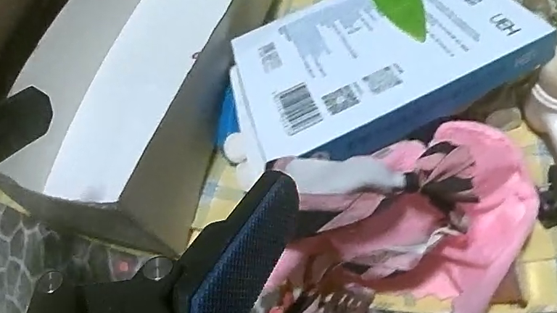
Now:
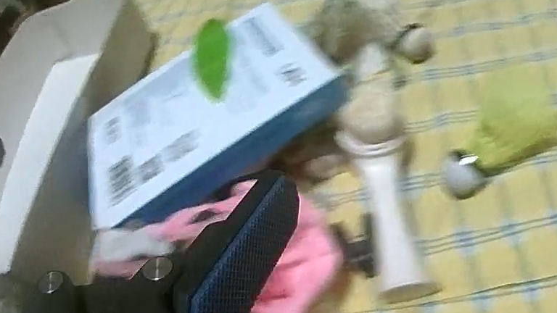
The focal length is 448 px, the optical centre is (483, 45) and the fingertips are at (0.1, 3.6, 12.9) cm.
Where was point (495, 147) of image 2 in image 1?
out of view
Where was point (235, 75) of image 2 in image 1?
[434, 18]
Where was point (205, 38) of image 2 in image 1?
out of view
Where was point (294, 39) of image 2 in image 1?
out of view
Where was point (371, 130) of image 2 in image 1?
out of view
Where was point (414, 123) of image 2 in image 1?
out of view
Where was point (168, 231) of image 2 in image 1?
[395, 164]
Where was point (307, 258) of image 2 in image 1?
[501, 203]
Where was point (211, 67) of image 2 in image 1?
[402, 6]
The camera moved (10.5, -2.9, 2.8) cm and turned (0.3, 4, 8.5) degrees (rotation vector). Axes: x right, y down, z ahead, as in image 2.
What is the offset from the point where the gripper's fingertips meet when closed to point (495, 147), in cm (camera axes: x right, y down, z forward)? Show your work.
Match in image 1: out of view, so can't triangulate
Depth ≈ 26.9 cm
Right of the camera ≈ 0.7 cm
Down from the camera ≈ 6.3 cm
Offset = (right, down, depth) − fingertips = (0.7, 6.3, 26.9) − (0.1, 3.6, 12.9) = (0.6, 2.7, 14.0) cm
Between the fingers? no
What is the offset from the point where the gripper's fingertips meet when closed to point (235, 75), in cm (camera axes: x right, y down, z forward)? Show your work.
Match in image 1: (434, 18)
Lens distortion: too large to triangulate
Depth ≈ 25.3 cm
Right of the camera ≈ -15.8 cm
Down from the camera ≈ 2.0 cm
Offset = (right, down, depth) − fingertips = (-15.8, 2.0, 25.3) − (0.1, 3.6, 12.9) = (-15.9, -1.6, 12.4) cm
Between the fingers? no
